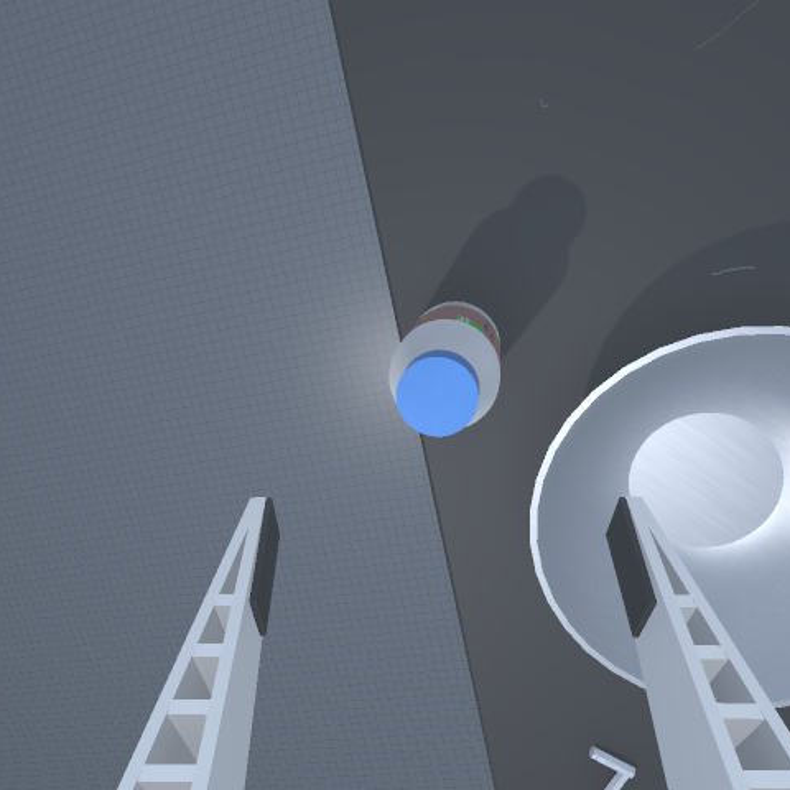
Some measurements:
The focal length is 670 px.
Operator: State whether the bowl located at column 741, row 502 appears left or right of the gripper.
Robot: The answer is right.
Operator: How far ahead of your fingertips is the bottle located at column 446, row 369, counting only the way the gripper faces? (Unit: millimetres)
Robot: 96 mm.
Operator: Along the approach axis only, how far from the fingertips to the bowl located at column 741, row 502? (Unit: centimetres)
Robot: Approx. 11.7 cm.
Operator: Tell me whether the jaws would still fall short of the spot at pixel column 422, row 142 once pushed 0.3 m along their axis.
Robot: Nope.
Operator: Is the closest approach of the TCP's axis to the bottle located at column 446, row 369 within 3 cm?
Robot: Nope.
